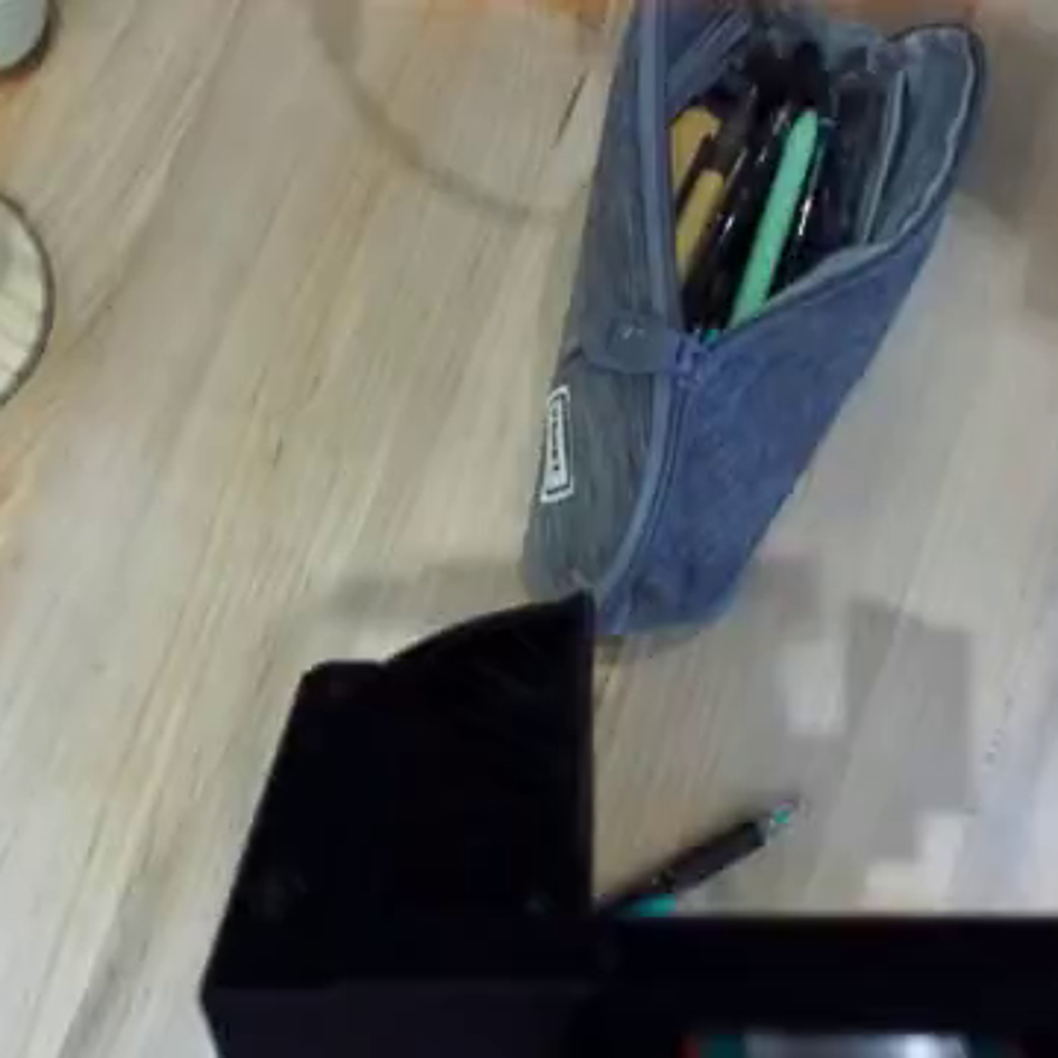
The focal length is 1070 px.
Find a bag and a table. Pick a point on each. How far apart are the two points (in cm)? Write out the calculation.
Bag: at (739, 354), depth ≈ 32.4 cm
Table: at (198, 559), depth ≈ 39.7 cm
Difference in the image plane ≈ 20.1 cm
Depth difference = 39.7 - 32.4 = 7.3 cm
Straight-line distance = √(difference in the image plane² + depth difference²) = √(20.1² + 7.3²) = 21.4 cm
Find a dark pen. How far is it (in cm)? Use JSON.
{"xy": [709, 856], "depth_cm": 37.6}
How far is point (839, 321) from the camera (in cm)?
34.6
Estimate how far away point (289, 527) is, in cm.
39.8
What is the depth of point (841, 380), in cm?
36.9
